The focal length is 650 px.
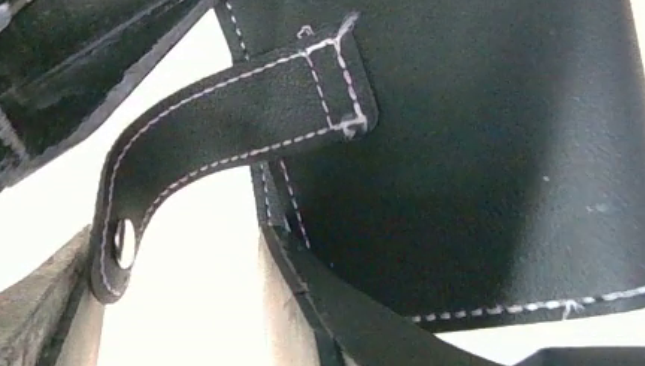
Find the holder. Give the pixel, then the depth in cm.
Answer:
(481, 69), 12.6 cm

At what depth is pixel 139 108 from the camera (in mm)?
172

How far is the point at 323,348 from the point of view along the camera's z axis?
0.307 feet

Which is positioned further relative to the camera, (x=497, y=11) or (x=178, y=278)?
(x=178, y=278)

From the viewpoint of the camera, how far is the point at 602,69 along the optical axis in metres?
0.123

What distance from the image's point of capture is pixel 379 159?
0.441 ft

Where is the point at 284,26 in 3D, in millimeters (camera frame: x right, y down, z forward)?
(-8, -33, 135)

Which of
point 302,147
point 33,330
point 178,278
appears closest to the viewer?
point 33,330

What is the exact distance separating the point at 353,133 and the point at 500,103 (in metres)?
0.028

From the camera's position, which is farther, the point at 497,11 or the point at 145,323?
the point at 145,323

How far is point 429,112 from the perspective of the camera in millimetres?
130

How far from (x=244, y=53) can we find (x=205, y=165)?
0.026 meters

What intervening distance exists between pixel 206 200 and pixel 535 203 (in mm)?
83

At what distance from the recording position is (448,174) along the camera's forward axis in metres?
0.131

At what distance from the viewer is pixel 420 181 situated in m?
0.133

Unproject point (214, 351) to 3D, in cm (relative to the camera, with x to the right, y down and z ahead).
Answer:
(-3.1, 4.8, 18.5)

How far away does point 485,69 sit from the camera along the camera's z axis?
12.6cm

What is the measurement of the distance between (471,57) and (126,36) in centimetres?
6.4
